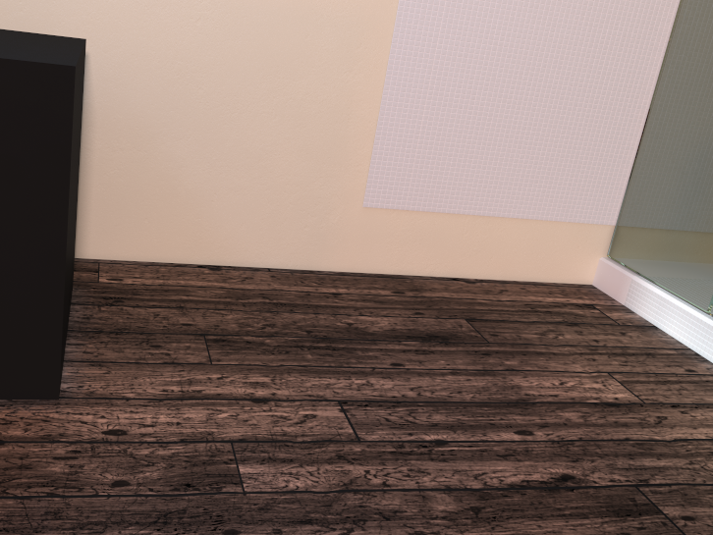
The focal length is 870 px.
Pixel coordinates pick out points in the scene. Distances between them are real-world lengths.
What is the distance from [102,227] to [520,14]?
5.43ft

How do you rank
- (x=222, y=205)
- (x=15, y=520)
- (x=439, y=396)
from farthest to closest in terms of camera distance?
(x=222, y=205), (x=439, y=396), (x=15, y=520)

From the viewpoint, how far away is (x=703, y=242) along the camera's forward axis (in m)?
3.02

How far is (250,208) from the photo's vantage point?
10.2ft

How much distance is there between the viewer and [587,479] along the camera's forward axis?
2019 millimetres

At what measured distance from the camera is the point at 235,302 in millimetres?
2814

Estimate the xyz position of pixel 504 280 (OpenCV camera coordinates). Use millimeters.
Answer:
(592, 52, 3501)

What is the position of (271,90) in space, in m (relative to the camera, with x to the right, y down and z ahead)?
(-0.29, -0.61, 2.99)

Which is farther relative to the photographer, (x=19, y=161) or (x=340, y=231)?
(x=340, y=231)

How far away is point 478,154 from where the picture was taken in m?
3.27

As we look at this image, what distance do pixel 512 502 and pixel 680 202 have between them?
1.69 metres

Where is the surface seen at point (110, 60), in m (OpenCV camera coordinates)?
(-0.80, -0.67, 2.82)

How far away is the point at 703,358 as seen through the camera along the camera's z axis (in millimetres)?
2928

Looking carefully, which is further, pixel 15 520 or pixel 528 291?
pixel 528 291

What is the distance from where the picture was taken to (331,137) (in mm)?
3104

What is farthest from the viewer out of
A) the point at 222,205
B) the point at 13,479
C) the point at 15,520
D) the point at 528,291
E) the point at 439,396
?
the point at 528,291

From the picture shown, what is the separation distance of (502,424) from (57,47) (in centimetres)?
145

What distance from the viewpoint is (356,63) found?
9.96ft

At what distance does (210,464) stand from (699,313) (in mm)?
1891

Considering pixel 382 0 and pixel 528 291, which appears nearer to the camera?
pixel 382 0

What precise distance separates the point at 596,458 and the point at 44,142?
1.47 meters

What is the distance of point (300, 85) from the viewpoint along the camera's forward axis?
3011 mm

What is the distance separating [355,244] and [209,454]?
4.94 ft
